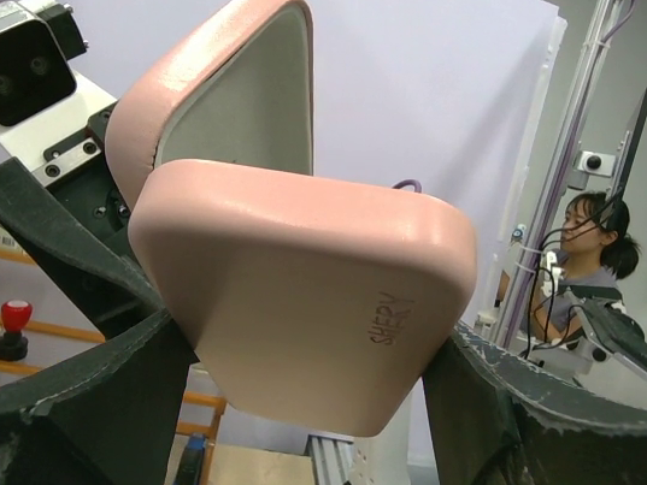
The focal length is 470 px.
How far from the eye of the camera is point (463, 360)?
0.098m

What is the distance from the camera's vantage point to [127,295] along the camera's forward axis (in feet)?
0.643

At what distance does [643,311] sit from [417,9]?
8.402ft

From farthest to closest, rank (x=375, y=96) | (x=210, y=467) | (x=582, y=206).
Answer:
1. (x=582, y=206)
2. (x=375, y=96)
3. (x=210, y=467)

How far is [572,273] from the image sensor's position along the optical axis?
5.502ft

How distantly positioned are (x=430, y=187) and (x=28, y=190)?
29.73 inches

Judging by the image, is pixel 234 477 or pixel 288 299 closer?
pixel 288 299

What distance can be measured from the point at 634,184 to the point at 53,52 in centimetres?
283.0

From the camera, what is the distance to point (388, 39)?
0.796 metres

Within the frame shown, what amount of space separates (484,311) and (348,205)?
91.7 centimetres

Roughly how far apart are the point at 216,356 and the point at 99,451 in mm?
52

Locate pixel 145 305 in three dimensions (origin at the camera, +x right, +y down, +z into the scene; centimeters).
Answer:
(-6.9, 2.4, 18.3)

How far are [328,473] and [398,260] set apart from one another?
817mm

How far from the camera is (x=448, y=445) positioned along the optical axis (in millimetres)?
109

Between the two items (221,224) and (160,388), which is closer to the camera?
(221,224)

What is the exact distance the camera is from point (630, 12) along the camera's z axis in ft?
2.411

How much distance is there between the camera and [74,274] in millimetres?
202

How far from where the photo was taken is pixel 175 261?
3.88 inches

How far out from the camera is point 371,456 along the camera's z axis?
1.748ft

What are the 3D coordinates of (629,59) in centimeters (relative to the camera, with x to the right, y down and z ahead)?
(152.6, -91.3, 226.1)

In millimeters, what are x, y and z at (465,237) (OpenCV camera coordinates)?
(27, -1, 90)

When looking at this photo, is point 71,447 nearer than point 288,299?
Yes

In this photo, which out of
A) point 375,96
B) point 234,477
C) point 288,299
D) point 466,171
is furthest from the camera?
point 466,171
